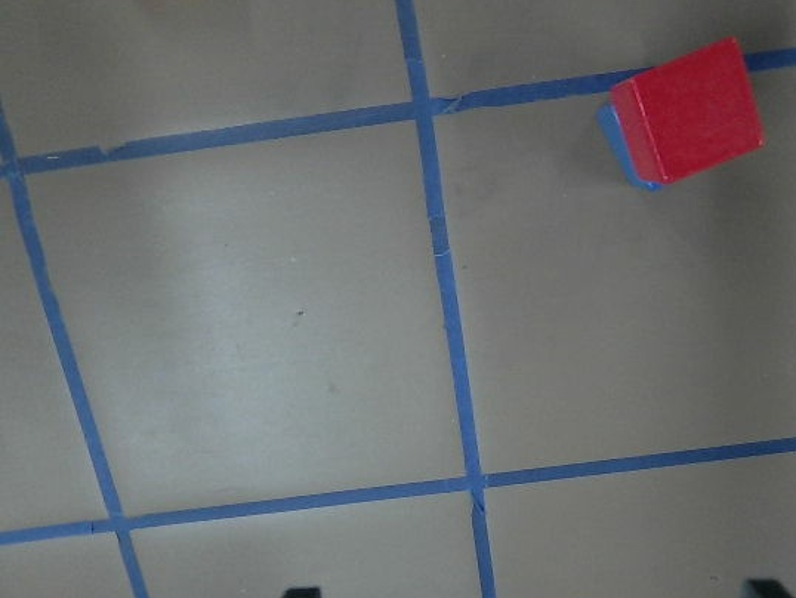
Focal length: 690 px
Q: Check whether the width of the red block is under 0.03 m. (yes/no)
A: No
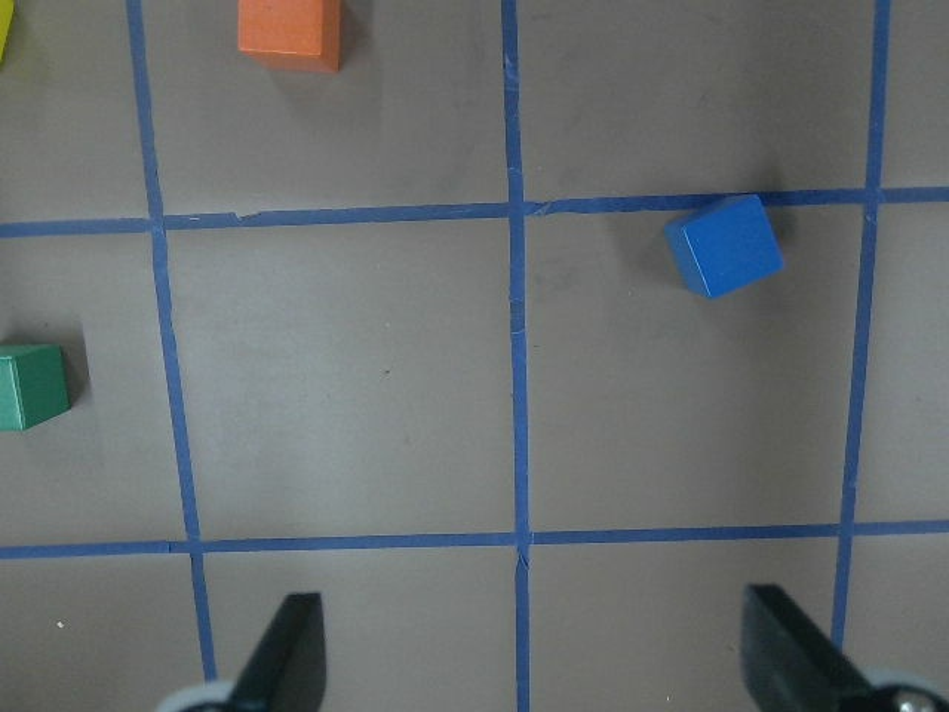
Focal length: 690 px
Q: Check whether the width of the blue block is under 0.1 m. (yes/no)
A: Yes
